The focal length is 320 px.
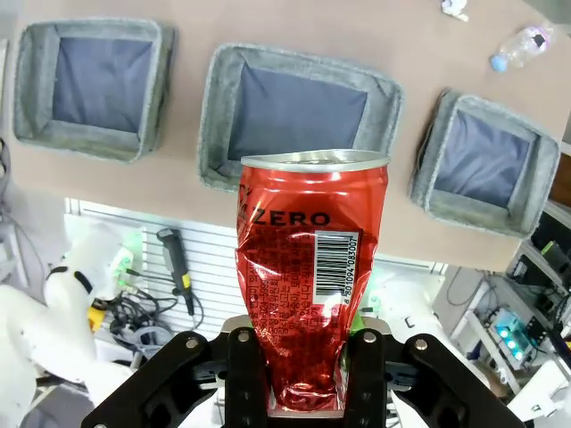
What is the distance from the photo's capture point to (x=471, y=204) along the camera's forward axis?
1.932 feet

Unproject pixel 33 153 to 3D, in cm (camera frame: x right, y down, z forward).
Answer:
(-53.4, -13.3, 51.2)

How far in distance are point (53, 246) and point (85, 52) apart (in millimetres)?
1660

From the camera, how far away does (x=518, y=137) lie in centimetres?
53.1

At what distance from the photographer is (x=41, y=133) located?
0.477 metres

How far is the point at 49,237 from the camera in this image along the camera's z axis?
1574mm

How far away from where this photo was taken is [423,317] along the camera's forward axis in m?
0.705

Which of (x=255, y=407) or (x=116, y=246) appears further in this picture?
(x=116, y=246)

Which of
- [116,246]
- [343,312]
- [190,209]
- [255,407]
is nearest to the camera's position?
[255,407]

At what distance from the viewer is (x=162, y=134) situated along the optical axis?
51.9 centimetres

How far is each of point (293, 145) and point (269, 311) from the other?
1.509 feet

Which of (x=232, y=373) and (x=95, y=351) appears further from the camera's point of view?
(x=95, y=351)

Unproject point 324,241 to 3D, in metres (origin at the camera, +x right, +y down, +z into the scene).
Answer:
(0.010, 0.007, 0.093)

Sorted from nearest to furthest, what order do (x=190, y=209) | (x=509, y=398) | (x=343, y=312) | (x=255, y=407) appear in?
(x=255, y=407), (x=343, y=312), (x=190, y=209), (x=509, y=398)

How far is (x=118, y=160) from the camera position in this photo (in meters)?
0.447

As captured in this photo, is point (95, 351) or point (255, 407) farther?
point (95, 351)

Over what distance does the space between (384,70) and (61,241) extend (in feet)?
6.288

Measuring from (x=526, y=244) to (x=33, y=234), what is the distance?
114.99 inches

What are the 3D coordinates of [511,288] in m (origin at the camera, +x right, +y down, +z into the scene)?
(1.298, 0.414, 1.560)

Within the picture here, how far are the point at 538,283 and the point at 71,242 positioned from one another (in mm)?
2353

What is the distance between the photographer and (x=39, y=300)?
179.0 cm

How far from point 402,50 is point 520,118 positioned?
0.243 m

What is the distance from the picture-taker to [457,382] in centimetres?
8.2
